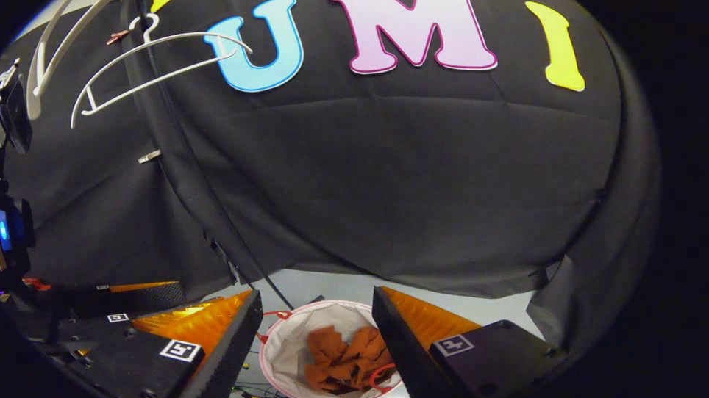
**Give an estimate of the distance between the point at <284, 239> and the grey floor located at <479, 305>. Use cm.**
67.0 cm.

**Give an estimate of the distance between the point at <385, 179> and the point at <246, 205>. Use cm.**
45.9 cm.

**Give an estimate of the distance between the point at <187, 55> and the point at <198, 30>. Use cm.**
10.2 cm.

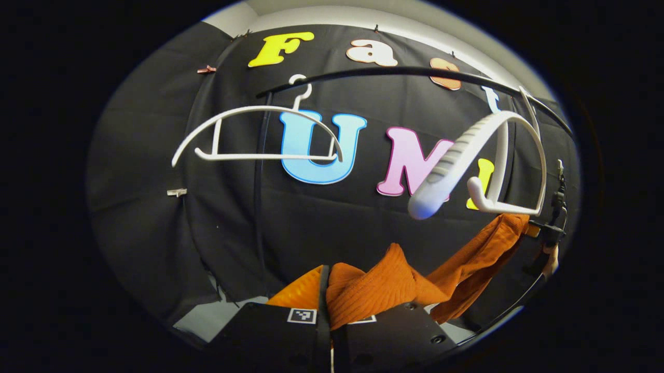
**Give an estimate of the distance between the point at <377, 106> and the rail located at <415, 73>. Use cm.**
43.7 cm.

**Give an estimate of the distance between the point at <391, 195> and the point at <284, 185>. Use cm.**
41.0 cm.

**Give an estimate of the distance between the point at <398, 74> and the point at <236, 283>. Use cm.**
131.0 cm.

